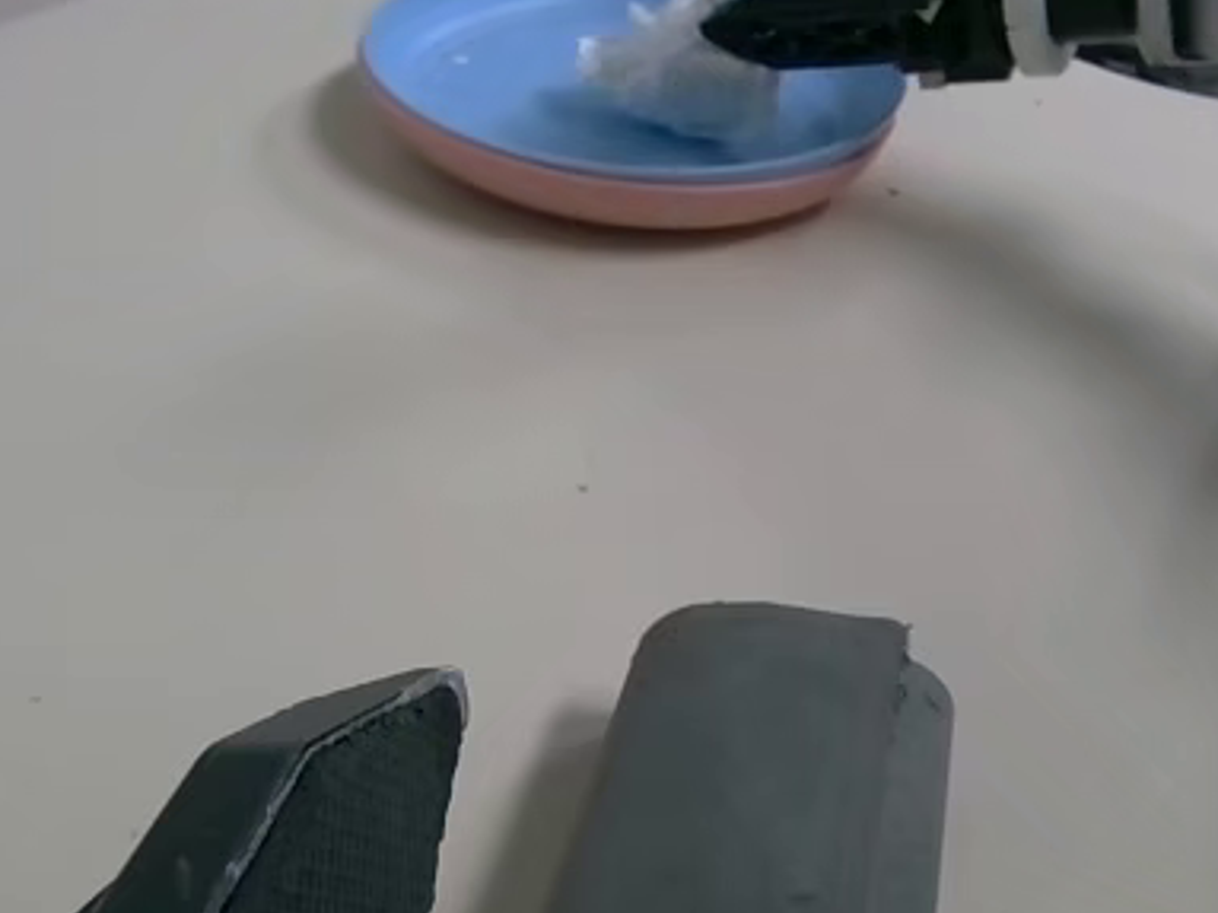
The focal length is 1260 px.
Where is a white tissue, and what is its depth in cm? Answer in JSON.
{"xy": [663, 71], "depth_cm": 42.8}
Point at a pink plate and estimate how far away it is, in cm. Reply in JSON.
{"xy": [593, 198], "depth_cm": 38.2}
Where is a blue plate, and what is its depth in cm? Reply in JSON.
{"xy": [472, 46], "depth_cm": 47.7}
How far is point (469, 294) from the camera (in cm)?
36.7
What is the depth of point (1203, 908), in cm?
23.5
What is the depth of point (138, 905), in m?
0.064
